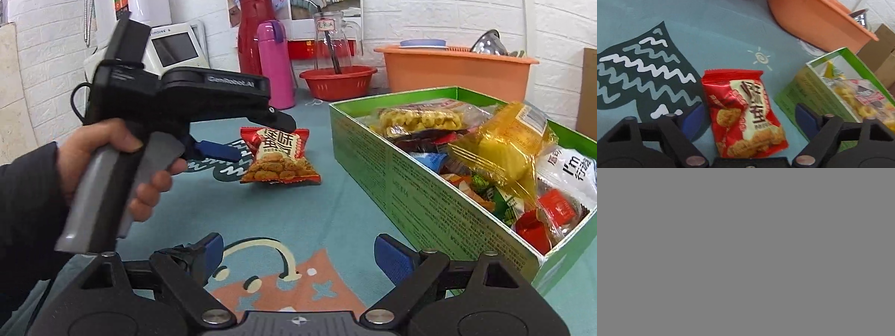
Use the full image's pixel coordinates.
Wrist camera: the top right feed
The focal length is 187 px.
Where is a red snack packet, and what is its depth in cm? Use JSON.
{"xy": [743, 113], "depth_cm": 14.6}
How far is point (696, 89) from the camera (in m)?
0.191
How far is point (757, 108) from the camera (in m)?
0.152
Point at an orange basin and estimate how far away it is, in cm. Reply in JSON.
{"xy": [811, 15], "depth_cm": 38.2}
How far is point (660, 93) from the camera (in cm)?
16.4
